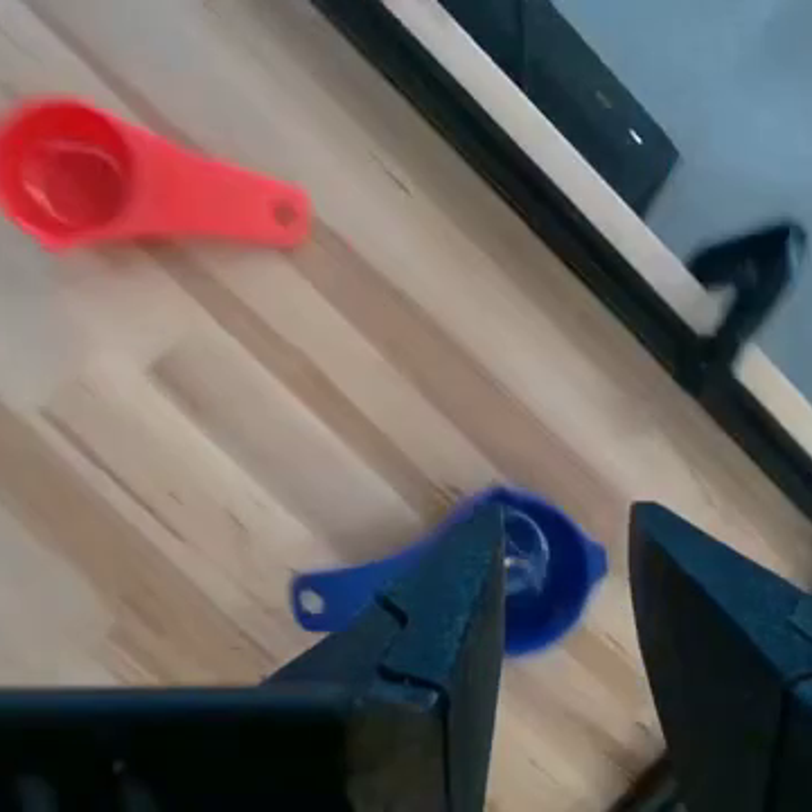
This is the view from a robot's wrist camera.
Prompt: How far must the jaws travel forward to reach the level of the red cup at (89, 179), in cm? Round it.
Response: 25

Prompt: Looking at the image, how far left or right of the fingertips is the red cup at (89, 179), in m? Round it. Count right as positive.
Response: -0.20

